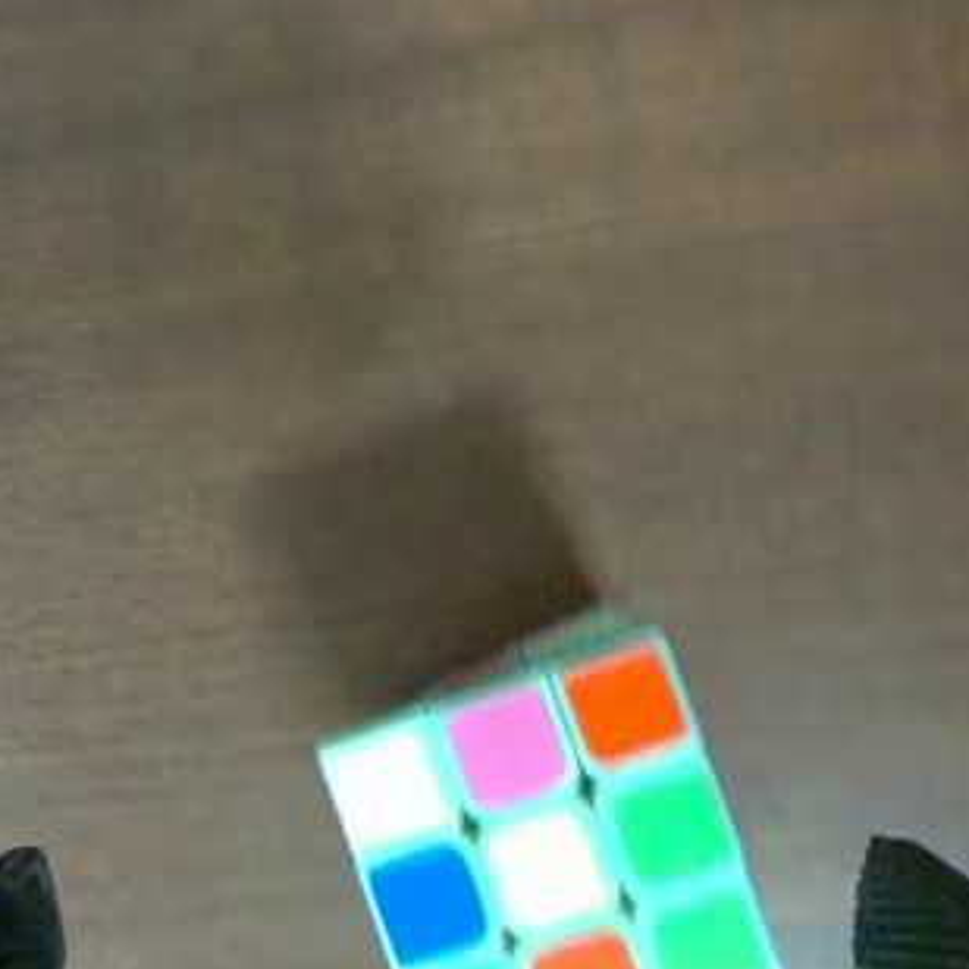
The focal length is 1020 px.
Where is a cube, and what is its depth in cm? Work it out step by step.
Location: (525, 798)
Endpoints: (373, 912), (720, 792)
Span in the image = √((720 - 373)² + (912 - 792)²) = 367 px
Actual span ≈ 5.2 cm
Distance from the camera = focal length × actual span / span in the image = 1020 × 5.2 / 367 = 14.5 cm
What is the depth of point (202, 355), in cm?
21.9
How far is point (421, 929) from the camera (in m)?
0.146
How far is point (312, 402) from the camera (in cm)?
21.7
